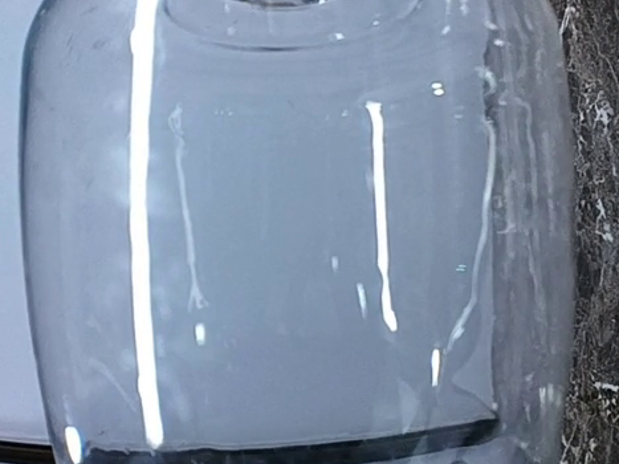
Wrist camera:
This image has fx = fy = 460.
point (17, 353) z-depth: 0.592 metres.
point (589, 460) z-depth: 0.378 metres.
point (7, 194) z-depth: 0.585 metres.
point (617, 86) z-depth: 0.335 metres.
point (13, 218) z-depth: 0.588 metres.
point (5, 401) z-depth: 0.591 metres.
